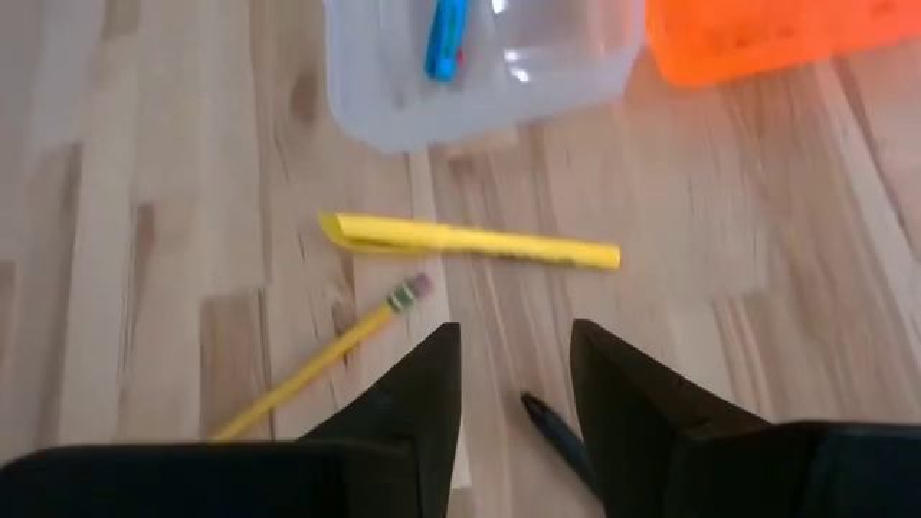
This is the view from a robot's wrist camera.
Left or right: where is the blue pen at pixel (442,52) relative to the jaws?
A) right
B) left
B
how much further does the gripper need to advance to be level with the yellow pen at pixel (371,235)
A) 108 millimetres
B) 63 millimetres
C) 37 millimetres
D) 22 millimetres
A
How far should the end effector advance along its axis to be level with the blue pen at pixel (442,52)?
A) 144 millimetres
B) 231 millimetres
A
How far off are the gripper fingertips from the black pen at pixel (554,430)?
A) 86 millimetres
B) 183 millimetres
A
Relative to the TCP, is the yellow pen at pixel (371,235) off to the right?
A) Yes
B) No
B
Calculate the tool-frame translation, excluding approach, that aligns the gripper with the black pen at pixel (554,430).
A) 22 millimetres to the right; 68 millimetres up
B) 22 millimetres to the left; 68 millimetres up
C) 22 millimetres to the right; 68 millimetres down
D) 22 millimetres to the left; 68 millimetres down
C
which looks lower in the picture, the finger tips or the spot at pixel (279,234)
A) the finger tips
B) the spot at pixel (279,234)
A
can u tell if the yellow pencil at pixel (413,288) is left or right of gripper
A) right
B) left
B
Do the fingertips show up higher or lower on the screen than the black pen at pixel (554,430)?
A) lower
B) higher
B
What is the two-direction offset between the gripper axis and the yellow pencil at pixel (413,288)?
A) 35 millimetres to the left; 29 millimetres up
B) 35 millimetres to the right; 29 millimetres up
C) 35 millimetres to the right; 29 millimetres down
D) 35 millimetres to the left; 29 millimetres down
D
